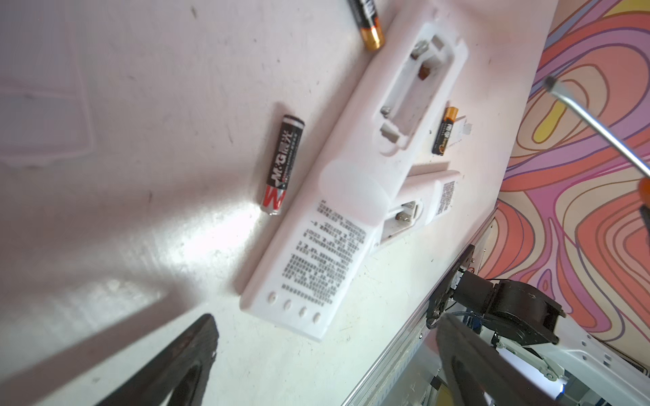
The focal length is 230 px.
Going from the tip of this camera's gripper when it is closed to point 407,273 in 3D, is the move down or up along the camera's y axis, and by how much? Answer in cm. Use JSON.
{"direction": "down", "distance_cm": 3.5}

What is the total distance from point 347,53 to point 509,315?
0.439 m

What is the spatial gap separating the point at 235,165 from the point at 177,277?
4.9 centimetres

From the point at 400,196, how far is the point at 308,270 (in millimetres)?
90

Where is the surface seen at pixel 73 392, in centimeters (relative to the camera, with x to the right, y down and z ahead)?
(-9.0, 6.4, 8.0)

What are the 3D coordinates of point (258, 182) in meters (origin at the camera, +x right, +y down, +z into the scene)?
(-0.032, -0.008, 0.106)

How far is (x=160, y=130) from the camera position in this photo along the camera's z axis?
75mm

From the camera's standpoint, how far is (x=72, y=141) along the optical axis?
6.2 cm

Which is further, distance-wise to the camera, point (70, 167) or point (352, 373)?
point (352, 373)

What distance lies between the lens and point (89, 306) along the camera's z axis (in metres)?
0.076

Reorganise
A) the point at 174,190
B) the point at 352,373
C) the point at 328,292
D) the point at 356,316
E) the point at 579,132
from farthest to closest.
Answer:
the point at 579,132, the point at 352,373, the point at 356,316, the point at 328,292, the point at 174,190

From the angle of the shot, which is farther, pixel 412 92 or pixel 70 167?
pixel 412 92

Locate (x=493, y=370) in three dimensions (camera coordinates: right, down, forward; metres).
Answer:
(0.048, 0.046, 0.066)

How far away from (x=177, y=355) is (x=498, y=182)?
63.6cm

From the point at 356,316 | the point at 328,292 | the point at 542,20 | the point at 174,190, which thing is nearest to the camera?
the point at 174,190

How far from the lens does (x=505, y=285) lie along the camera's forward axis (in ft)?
1.263

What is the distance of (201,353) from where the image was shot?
0.083 metres

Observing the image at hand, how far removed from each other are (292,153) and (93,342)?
0.097 meters

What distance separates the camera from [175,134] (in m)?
0.078

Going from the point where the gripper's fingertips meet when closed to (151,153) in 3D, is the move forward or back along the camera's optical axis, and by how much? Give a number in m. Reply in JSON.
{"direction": "back", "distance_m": 0.019}

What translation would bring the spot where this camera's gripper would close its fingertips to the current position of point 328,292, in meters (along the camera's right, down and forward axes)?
(0.002, -0.005, 0.025)

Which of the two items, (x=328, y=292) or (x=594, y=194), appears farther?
(x=594, y=194)

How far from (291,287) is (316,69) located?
99 millimetres

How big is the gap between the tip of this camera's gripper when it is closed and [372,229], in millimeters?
53

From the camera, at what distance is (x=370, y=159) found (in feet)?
0.388

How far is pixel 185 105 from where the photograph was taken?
0.252ft

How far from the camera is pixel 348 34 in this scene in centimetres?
11.4
